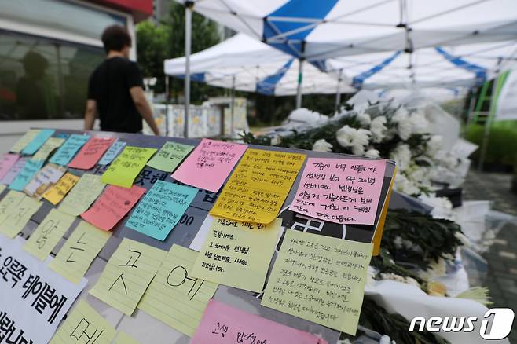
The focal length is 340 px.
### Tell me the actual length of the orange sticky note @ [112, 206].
7.6 cm

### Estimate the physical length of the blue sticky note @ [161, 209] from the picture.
7.4 cm

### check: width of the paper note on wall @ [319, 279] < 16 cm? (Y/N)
Y

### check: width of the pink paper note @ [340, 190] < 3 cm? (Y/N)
N

